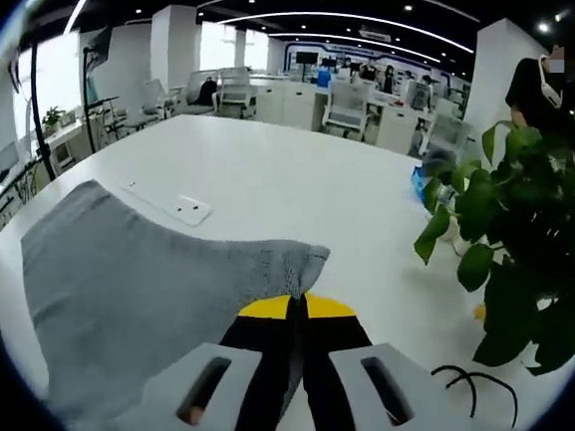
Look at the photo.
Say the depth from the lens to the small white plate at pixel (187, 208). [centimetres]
37.1 cm
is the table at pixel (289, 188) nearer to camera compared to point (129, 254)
No
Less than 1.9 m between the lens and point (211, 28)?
No
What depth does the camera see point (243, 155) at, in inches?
22.2 in
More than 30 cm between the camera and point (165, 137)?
Yes
